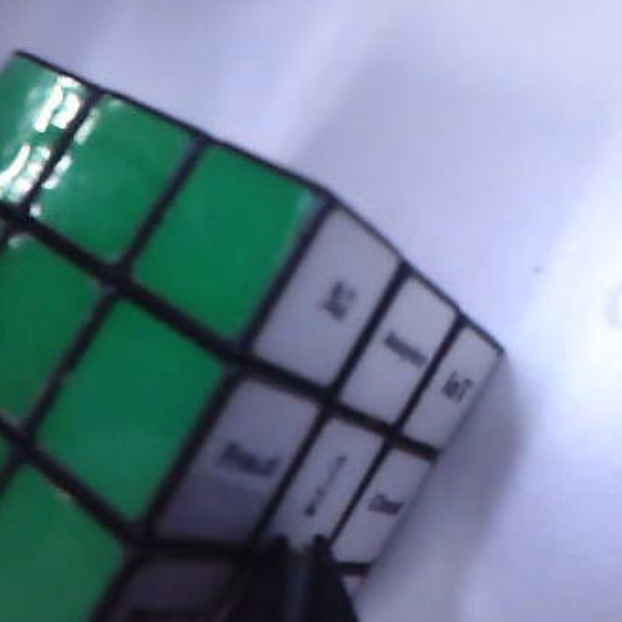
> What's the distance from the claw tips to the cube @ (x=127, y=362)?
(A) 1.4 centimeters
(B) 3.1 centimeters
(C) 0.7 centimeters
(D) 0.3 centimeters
(B) 3.1 centimeters
